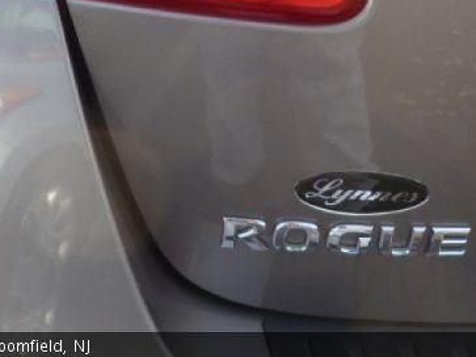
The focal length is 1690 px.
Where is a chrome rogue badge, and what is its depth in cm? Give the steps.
Pixel: (344, 236)
Edge pixels: (220, 234), (467, 242)
Span in the image = sqrt((467 - 220)^2 + (242 - 234)^2) = 247 px
Physical span ≈ 18.2 cm
Distance = focal length * physical span / span in the image = 1690 * 18.2 / 247 = 124.5 cm
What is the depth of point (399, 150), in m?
1.217
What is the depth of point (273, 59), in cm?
118.5
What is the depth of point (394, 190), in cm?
123.5
